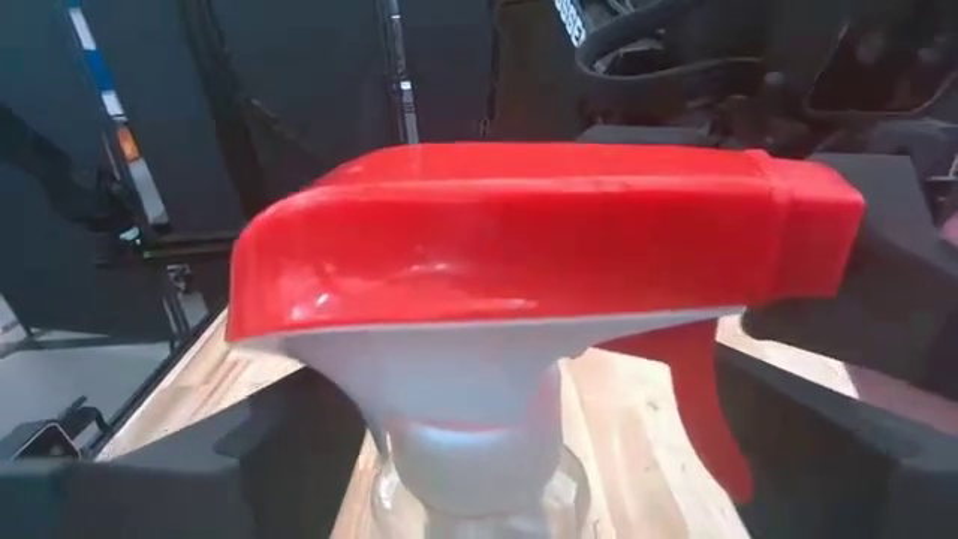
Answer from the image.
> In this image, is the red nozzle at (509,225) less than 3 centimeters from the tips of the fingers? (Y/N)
N.
